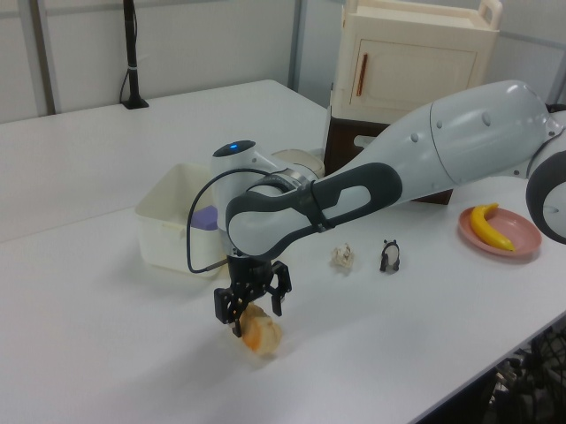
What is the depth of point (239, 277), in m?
0.901
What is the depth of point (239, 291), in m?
0.919
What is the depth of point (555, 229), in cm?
55.0
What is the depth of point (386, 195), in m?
0.646
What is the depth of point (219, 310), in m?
0.931
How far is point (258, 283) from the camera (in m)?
0.939
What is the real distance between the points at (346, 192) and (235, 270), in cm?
31.1
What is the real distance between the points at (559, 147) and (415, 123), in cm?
15.8
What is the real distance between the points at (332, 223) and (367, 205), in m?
0.054
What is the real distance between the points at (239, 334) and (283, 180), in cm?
32.9
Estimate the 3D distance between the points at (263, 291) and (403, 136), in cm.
42.3
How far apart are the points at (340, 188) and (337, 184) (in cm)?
0.7
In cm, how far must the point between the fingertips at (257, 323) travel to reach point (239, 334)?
4.8
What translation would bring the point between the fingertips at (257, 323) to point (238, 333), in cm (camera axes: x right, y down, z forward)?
-3.3, 1.0, -3.5
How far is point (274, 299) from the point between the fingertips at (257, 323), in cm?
5.3
